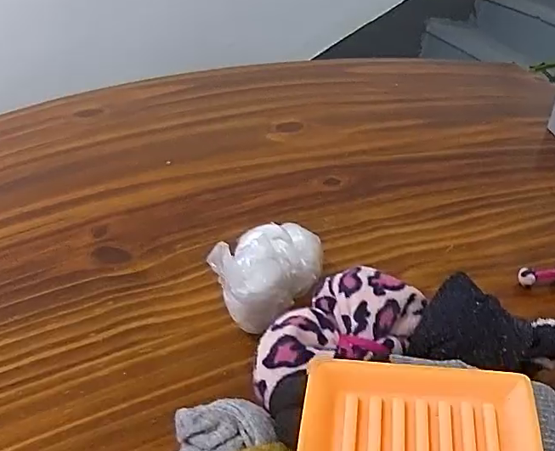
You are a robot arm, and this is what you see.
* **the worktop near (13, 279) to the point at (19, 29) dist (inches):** 61.1
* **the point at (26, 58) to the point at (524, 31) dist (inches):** 67.2
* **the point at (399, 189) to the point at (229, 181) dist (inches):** 5.1
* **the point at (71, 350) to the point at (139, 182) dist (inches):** 6.9
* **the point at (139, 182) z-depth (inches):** 15.9
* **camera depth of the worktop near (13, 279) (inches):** 12.2
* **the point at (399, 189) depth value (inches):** 15.6
